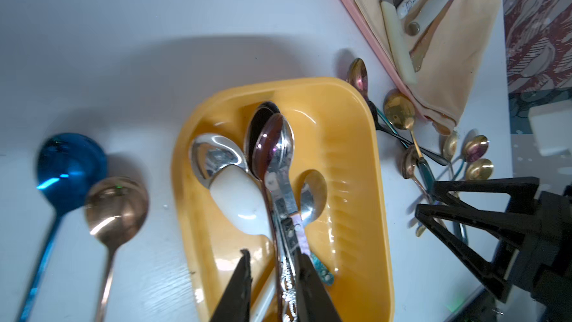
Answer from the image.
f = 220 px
**Question:** If the robot shifts sideways to the camera's left, does it go toward or away from the gold spoon at pixel (400, 110)?
**Answer:** away from

**Question:** Suppose a depth-based mist overlay is applied to the picture. Which of the blue handle at pixel (43, 259) or the gold spoon at pixel (400, 110) would be hidden more by the mist?
**Answer:** the gold spoon

**Question:** If the image were flipped only top to bottom, which side of the blue spoon at pixel (71, 167) would the gold spoon at pixel (400, 110) be on, left or right?
**Answer:** right

**Question:** Without any mirroring error, which side of the gripper does the blue handle at pixel (43, 259) show up on in the camera image, right or left?
**Answer:** left

**Question:** Viewing this photo on a small screen that starts at the top and scrolls down, which of the gold spoon at pixel (400, 110) or the blue handle at pixel (43, 259) comes into view last?
**Answer:** the blue handle

**Question:** Is the horizontal gap from the blue spoon at pixel (71, 167) to the left edge bigger than half the image width?
**Answer:** no

